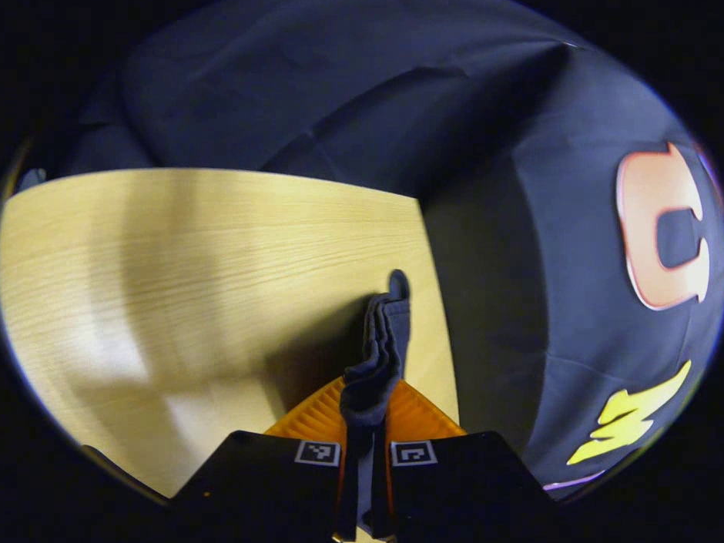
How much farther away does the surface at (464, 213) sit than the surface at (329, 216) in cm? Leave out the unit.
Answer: 10.2
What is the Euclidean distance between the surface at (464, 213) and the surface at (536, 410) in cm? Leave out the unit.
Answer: 39.9
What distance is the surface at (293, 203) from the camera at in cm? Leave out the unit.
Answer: 20.7
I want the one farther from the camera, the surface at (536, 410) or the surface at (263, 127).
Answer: surface at (263, 127)
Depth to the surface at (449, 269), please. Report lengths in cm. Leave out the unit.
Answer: 38.1
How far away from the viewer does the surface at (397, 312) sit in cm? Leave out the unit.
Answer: 24.5
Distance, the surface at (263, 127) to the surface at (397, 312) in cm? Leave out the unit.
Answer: 44.2
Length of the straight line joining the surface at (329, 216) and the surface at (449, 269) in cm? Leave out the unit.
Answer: 23.2
